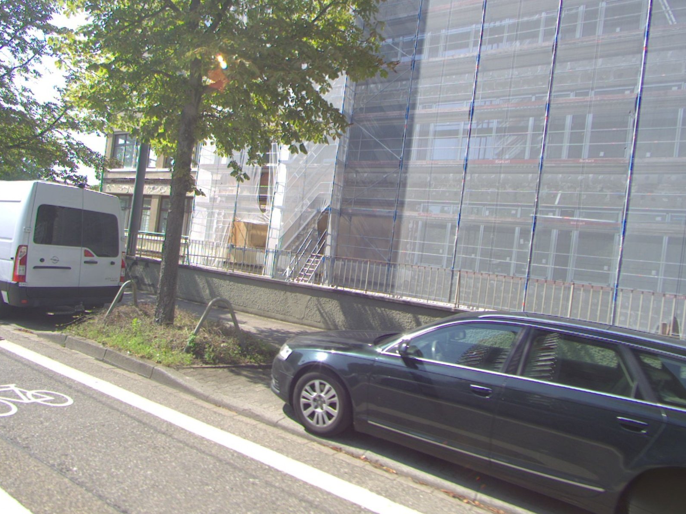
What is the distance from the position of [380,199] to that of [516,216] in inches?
207

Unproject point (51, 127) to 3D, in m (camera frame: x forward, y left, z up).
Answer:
(12.51, 8.71, 3.74)

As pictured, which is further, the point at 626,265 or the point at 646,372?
the point at 626,265

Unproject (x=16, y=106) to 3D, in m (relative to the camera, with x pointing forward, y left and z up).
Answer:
(11.08, 8.64, 3.83)

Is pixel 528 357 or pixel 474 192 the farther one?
pixel 474 192

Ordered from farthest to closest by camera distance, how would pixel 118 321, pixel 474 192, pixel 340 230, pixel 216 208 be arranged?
pixel 216 208 > pixel 340 230 > pixel 474 192 > pixel 118 321

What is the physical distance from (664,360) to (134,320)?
6745 millimetres

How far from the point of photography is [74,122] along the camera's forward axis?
42.0ft

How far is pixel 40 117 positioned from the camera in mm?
12432

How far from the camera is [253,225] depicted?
75.9 feet

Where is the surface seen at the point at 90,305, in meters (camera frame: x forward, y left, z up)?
(7.89, 4.78, -0.88)

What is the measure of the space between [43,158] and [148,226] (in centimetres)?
1574

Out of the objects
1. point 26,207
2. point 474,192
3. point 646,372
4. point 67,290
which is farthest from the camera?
point 474,192

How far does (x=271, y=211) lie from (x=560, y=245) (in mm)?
11687

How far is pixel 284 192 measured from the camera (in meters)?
19.1

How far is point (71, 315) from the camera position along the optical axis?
795cm

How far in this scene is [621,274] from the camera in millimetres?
13483

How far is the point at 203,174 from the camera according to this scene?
22.9 m

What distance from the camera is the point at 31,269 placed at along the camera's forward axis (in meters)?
7.15

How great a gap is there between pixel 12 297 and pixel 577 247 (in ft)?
53.7

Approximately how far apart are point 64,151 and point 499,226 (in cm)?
1433

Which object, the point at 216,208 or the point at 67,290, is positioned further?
the point at 216,208

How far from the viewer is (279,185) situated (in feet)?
63.1
